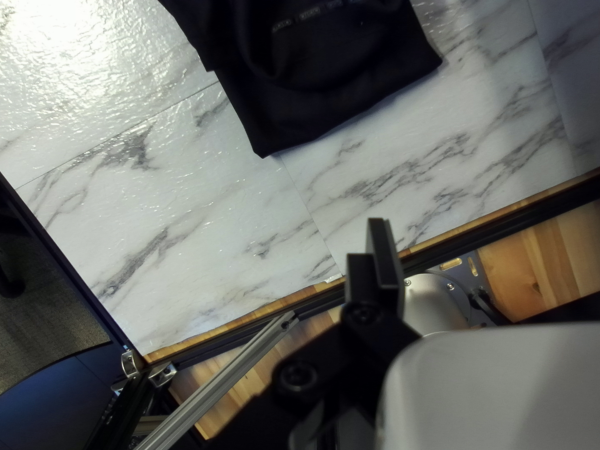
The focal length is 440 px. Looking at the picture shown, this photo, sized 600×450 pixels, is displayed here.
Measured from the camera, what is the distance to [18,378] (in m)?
1.81

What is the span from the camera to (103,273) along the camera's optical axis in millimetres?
584

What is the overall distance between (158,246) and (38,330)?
1.46 m

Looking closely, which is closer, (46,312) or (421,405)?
(421,405)

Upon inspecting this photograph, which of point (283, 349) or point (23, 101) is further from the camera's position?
point (283, 349)

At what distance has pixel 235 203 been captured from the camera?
0.54 m

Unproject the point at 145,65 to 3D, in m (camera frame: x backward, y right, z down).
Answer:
(-0.488, -0.167, -0.173)

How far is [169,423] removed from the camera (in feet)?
1.65

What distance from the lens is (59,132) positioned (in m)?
0.52

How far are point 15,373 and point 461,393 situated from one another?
215.1 cm

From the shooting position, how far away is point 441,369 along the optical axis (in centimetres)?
7.1

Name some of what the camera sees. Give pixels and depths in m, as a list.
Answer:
- metal brace (225, 378): 0.518 m
- wooden strip (558, 262): 0.547 m

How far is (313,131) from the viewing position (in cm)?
48.8

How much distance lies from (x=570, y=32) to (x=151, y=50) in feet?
1.46

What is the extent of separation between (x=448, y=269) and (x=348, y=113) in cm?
23.9

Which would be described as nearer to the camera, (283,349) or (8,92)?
(8,92)

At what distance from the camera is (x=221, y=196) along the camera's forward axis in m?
0.54

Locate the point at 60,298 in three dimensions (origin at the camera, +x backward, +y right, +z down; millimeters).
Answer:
(-1659, -874, 271)
